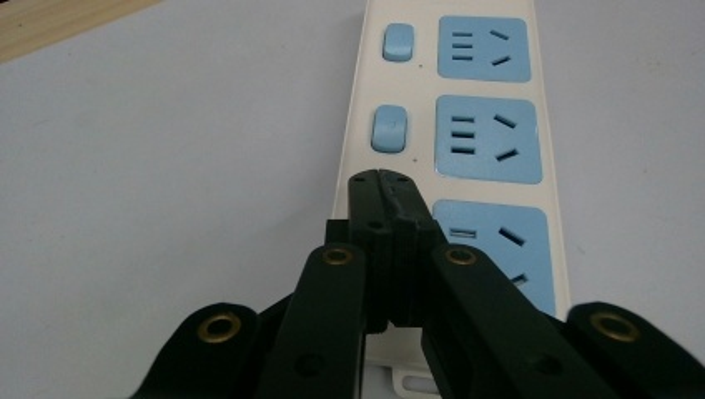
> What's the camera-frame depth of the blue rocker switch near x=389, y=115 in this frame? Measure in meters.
Roughly 0.126 m from the viewpoint.
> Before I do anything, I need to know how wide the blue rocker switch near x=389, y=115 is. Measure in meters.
Close to 0.011 m.
